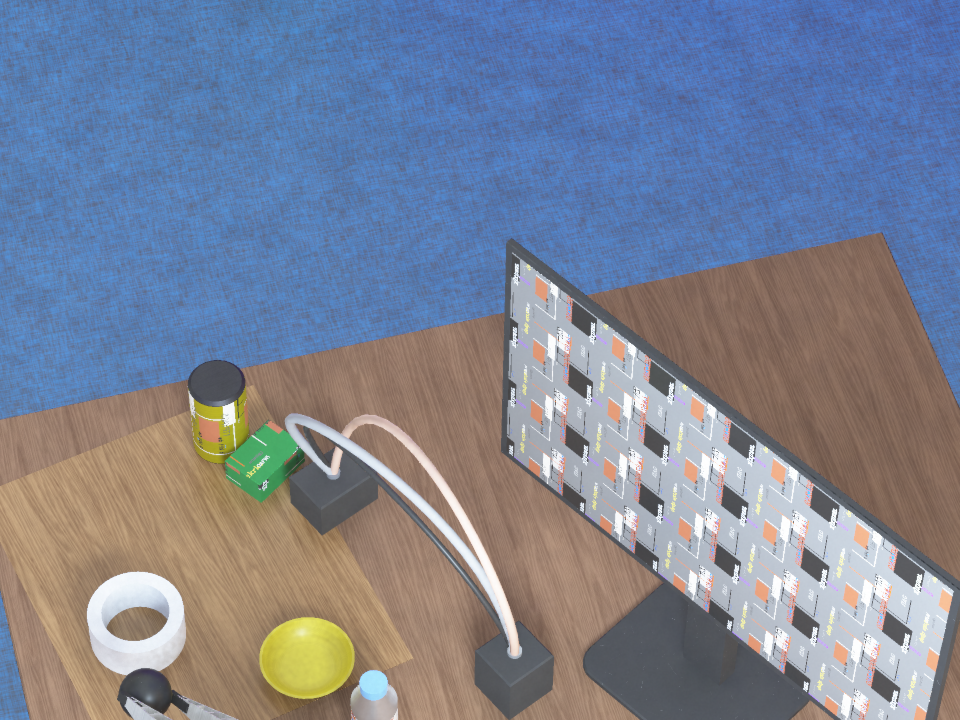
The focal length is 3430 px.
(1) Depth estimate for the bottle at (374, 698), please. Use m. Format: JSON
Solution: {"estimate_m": 3.68}
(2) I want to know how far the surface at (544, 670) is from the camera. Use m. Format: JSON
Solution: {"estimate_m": 3.77}
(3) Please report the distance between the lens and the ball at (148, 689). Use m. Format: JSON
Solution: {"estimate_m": 3.61}
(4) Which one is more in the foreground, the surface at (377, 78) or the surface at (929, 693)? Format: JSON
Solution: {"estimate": "surface at (929, 693)"}
